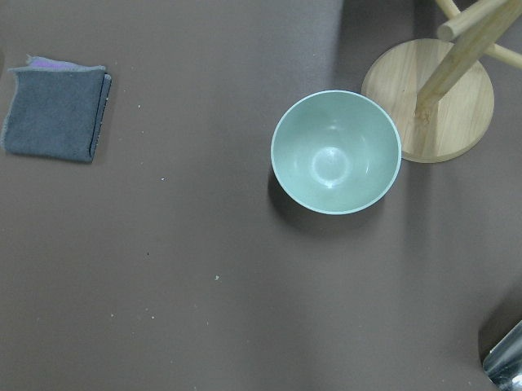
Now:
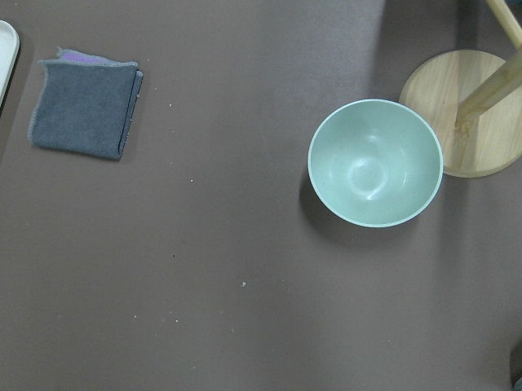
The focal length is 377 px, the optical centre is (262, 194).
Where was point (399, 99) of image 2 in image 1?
[361, 90]
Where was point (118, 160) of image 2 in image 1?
[90, 162]
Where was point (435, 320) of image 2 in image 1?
[404, 303]
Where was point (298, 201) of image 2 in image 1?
[267, 194]
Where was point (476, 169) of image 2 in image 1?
[437, 154]
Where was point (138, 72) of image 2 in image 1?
[106, 76]
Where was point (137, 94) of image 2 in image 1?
[106, 97]
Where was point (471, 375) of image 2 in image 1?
[441, 355]
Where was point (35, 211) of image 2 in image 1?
[10, 216]
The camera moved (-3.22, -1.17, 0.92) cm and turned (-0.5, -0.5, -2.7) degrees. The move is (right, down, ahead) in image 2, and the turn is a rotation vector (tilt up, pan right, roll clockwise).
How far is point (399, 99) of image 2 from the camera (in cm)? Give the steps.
Match in image 1: (361, 90)
Lens distortion: small
With the camera's turn undone = (361, 90) rotated by (0.5, 0.5, 2.7) degrees = (370, 91)
Shift in x = 370 - 399 = -29 px
Pixels from centre = 370 - 262 = 108 px
Depth = (focal length × move right - pixels from centre × move ahead) / shift = (377 × (-3.22) - 108 × 0.92) / (-29) = (-1213.94 - 99.36) / (-29) = -1313.3 / (-29) = 45.3 cm
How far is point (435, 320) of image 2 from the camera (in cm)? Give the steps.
Match in image 1: (404, 303)
Lens distortion: small
With the camera's turn undone = (404, 303) rotated by (0.5, 0.5, 2.7) degrees = (402, 306)
Shift in x = 402 - 435 = -33 px
Pixels from centre = 402 - 262 = 140 px
Depth = (focal length × move right - pixels from centre × move ahead) / shift = (377 × (-3.22) - 140 × 0.92) / (-33) = (-1213.94 - 128.8) / (-33) = -1342.74 / (-33) = 40.7 cm
